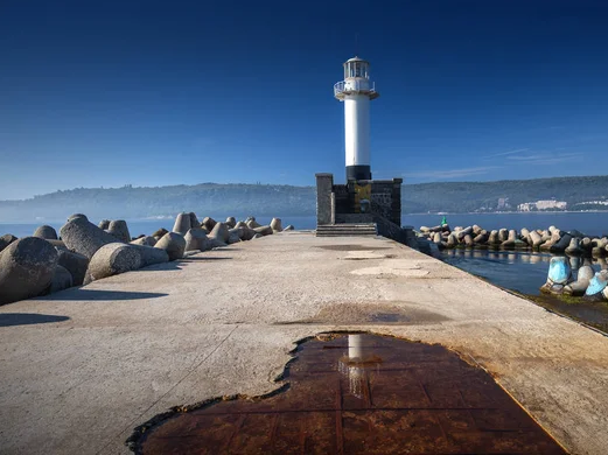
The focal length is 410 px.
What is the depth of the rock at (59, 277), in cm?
458.4
